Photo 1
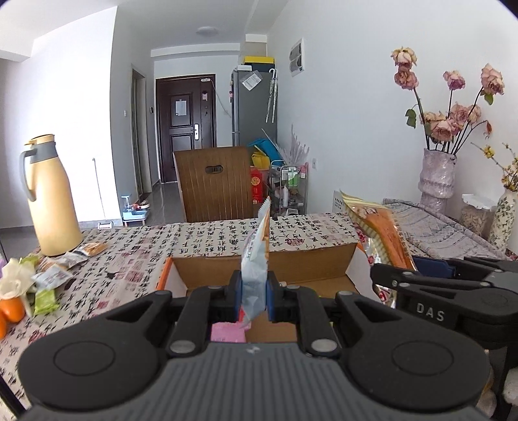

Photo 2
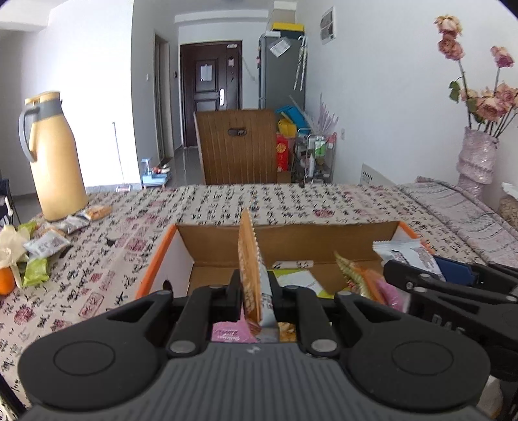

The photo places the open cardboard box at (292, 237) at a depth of 0.314m.
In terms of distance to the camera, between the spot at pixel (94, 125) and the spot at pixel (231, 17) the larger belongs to the spot at pixel (231, 17).
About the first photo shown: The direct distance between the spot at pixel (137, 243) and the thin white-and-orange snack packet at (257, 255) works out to 0.525m.
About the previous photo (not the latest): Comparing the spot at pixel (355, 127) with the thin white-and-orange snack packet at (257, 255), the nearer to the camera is the thin white-and-orange snack packet at (257, 255).
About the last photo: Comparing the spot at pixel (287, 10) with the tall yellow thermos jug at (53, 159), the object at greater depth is the spot at pixel (287, 10).
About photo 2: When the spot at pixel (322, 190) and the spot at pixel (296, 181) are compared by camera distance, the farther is the spot at pixel (296, 181).
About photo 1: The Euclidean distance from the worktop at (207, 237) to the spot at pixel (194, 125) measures 4.275m.
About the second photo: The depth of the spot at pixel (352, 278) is 0.252m.
